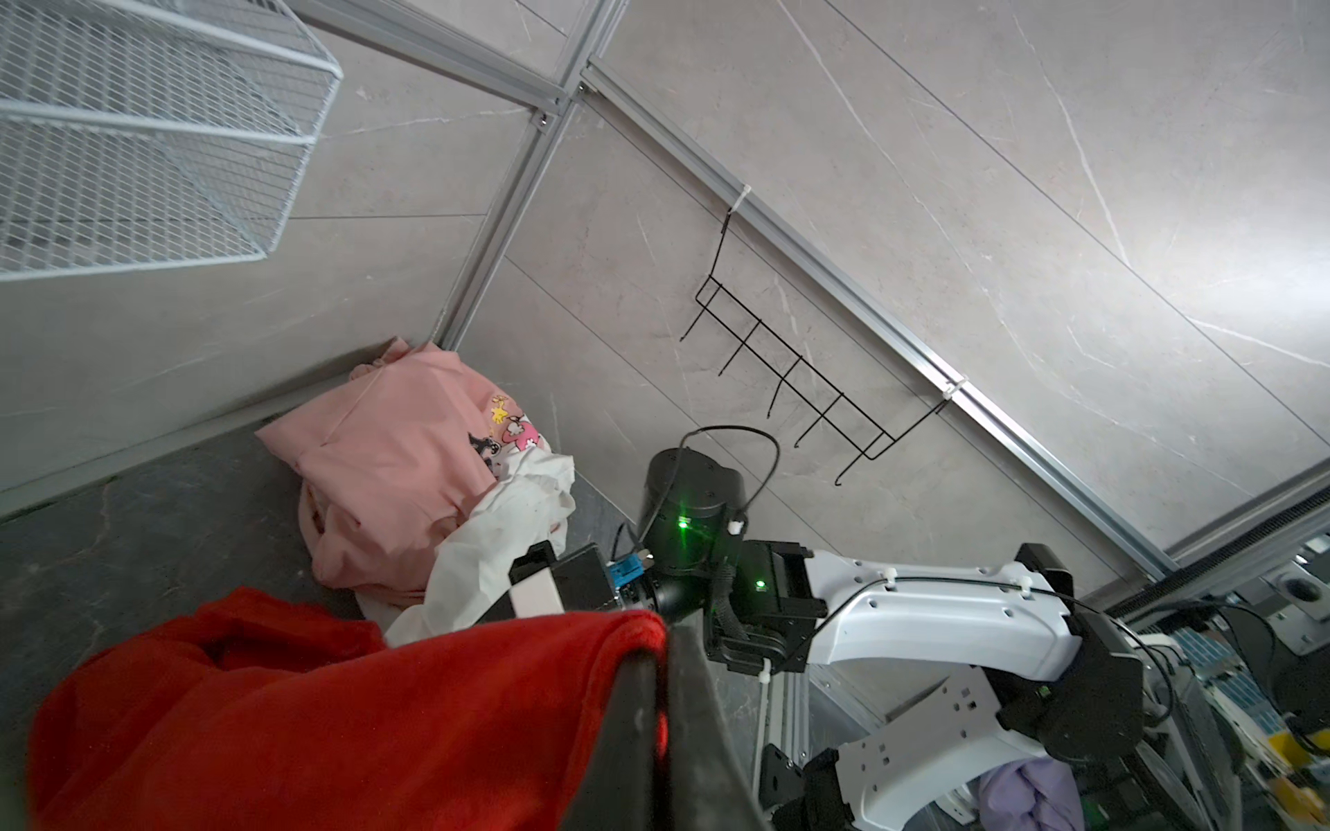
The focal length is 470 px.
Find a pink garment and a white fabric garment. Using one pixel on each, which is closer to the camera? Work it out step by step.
Pink garment: at (390, 445), depth: about 47.7 cm
White fabric garment: at (528, 503), depth: about 54.3 cm
Compare the depths: 47.7 < 54.3
Answer: pink garment
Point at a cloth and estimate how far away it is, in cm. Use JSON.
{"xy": [1027, 791], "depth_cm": 68.4}
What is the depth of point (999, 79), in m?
0.519
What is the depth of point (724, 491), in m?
0.303
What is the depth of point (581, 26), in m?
0.587
